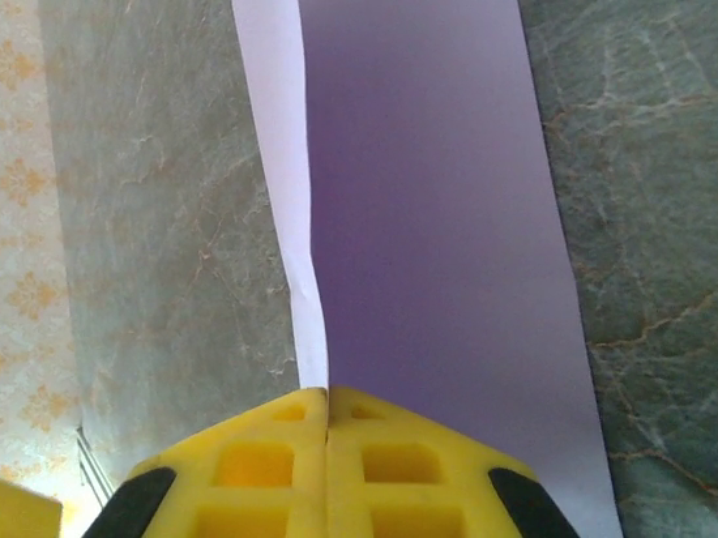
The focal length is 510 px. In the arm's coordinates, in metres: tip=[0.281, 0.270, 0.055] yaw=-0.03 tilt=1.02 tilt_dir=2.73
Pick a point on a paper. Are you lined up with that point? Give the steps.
Paper: at (445, 277)
Where the gripper would land if lowered vertically: (468, 366)
Offset right in the picture ≈ -0.008 m
Offset up in the picture ≈ 0.019 m
Picture right, in the arm's axes = (cos(yaw), sin(yaw)) = (cos(-0.03), sin(-0.03)) = (1.000, -0.030)
Picture up, in the arm's axes = (-sin(yaw), cos(yaw)) = (0.030, 1.000)
Move = offset right · picture right + offset up · picture up = -0.008 · (1.000, -0.030) + 0.019 · (0.030, 1.000) = (-0.007, 0.019) m
Goal = tip + move = (0.281, 0.270) + (-0.007, 0.019) = (0.274, 0.289) m
Distance to move = √((-0.007)² + 0.019²) = 0.02025 m
Lined up (within 0.02 m)? 0.02025 ≥ 0.02, so no
